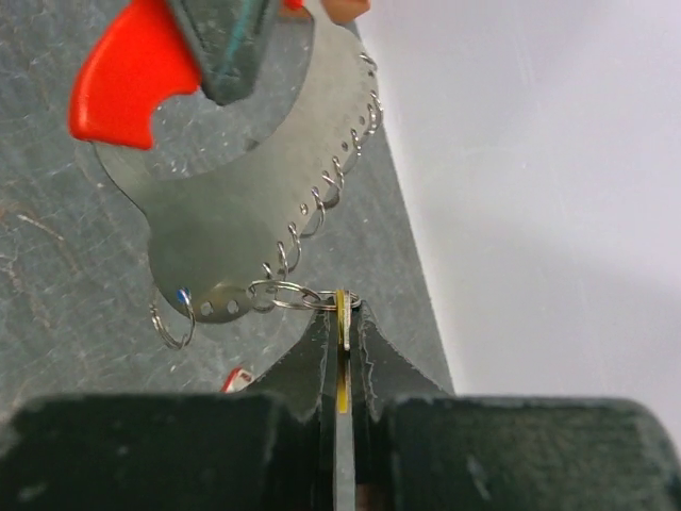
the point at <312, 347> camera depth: 10.2 centimetres
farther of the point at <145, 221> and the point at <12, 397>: the point at <145, 221>
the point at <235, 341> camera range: 46.7 centimetres
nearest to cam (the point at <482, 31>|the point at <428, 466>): the point at <428, 466>
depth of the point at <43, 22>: 37.6 centimetres
